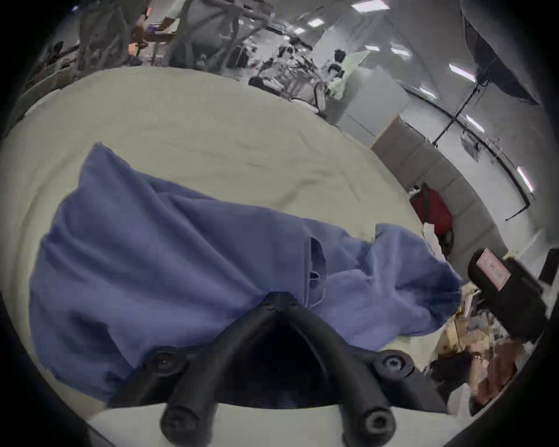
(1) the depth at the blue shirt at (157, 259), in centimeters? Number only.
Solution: 8.9
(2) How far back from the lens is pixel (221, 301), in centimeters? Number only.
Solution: 9.7
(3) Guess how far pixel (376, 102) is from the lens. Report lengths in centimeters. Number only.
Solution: 214.2
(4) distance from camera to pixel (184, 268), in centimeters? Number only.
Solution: 9.6
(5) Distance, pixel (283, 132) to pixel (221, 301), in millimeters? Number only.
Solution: 353
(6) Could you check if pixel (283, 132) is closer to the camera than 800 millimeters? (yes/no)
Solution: Yes.
